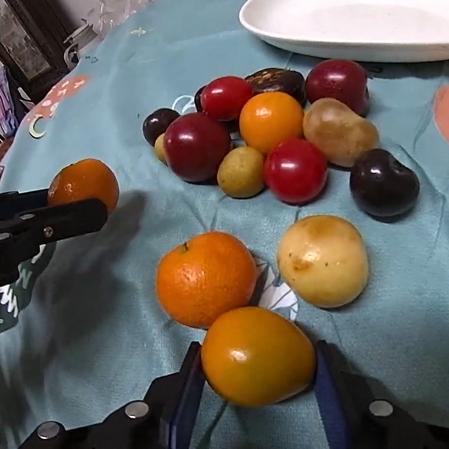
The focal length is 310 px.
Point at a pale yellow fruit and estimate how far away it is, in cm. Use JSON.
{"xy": [322, 252], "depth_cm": 10.9}
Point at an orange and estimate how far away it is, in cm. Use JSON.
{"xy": [206, 276], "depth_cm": 12.0}
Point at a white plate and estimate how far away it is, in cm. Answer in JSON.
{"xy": [367, 15], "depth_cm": 21.7}
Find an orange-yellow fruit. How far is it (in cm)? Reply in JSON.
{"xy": [84, 180], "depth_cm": 14.8}
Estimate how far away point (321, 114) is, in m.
0.14
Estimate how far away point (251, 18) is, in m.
0.23
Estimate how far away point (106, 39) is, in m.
0.43
